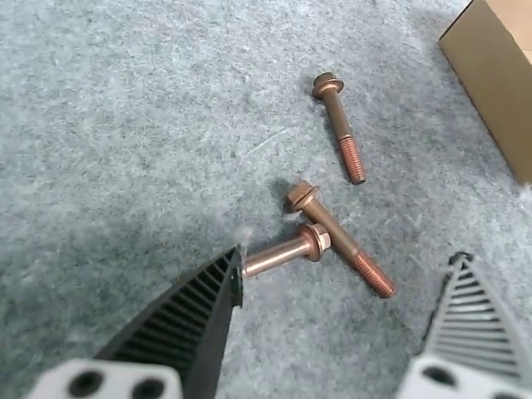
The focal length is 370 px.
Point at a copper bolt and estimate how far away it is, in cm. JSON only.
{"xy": [327, 86], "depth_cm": 24.7}
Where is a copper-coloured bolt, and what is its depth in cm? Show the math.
Pixel: (312, 240)
Edge pixels: (248, 257), (329, 237)
Apparent size = sqrt((329 - 248)^2 + (257 - 237)^2) = 83 px
Actual size ≈ 4.1 cm
Distance = focal length * actual size / apparent size = 370 * 4.1 / 83 = 18.3 cm
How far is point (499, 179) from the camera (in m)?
0.271
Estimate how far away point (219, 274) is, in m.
0.116
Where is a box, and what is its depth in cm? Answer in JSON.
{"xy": [486, 45], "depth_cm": 29.2}
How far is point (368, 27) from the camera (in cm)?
31.7
